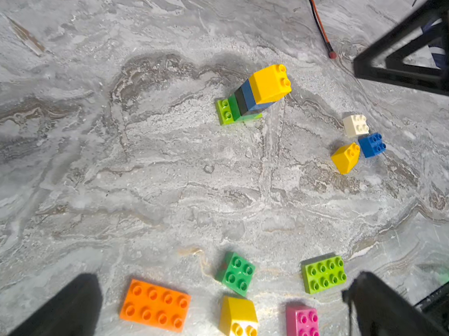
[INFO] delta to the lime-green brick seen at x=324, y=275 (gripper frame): 0.126m to the right, then 0.225m down, then 0.176m forward
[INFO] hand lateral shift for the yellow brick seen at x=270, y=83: 0.047m to the right
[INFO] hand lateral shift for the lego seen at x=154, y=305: 0.072m to the left
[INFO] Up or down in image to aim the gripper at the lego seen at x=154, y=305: Down
